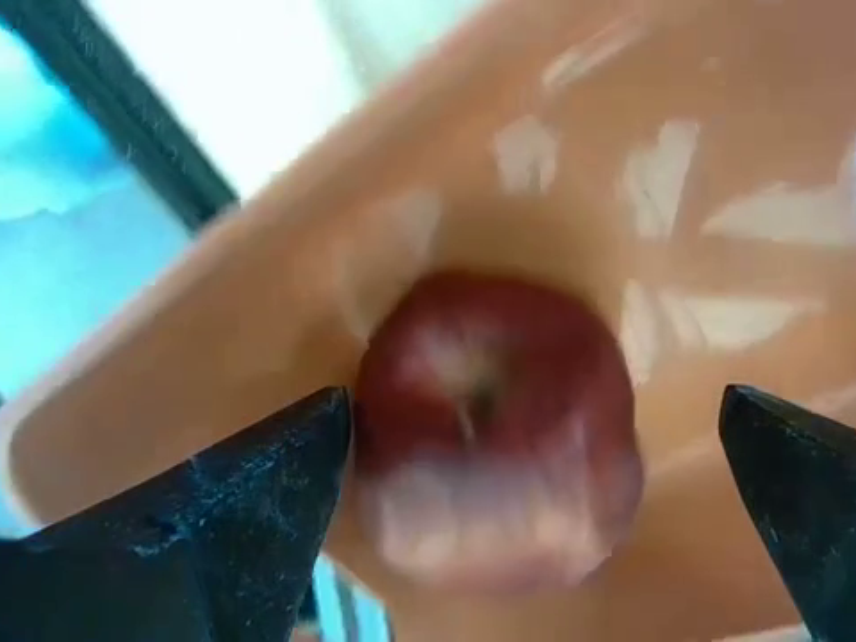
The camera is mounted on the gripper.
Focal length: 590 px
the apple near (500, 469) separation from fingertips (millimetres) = 13
